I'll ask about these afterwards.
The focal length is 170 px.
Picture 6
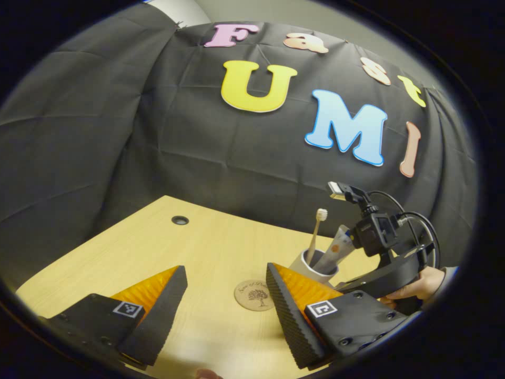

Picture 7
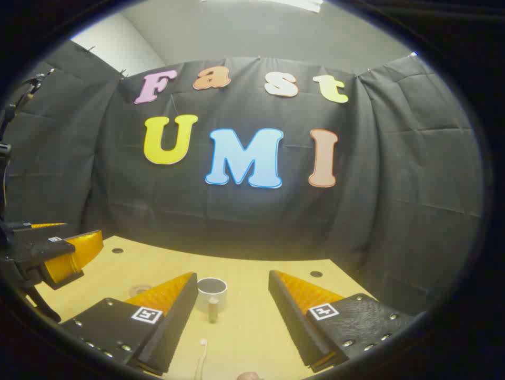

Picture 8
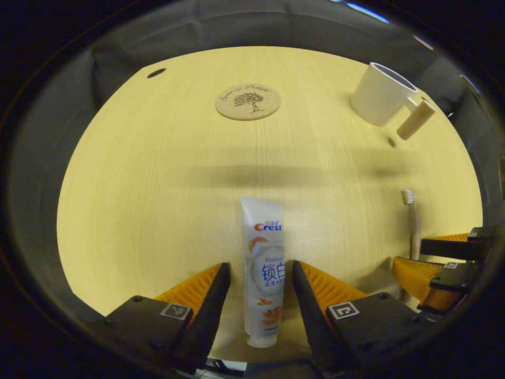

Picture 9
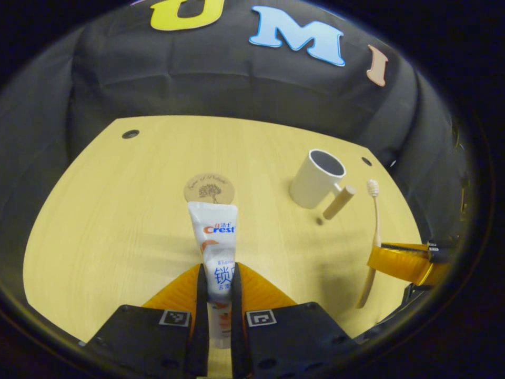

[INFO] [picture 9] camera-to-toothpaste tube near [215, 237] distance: 4.6 in
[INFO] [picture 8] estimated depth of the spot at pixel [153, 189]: 7.0 in
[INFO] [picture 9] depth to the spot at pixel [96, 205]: 9.1 in
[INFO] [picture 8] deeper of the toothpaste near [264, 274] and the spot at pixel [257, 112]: the spot at pixel [257, 112]
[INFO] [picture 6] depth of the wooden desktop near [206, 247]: 17.0 in
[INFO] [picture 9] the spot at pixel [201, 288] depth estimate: 3.7 in
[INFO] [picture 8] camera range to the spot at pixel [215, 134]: 7.9 in
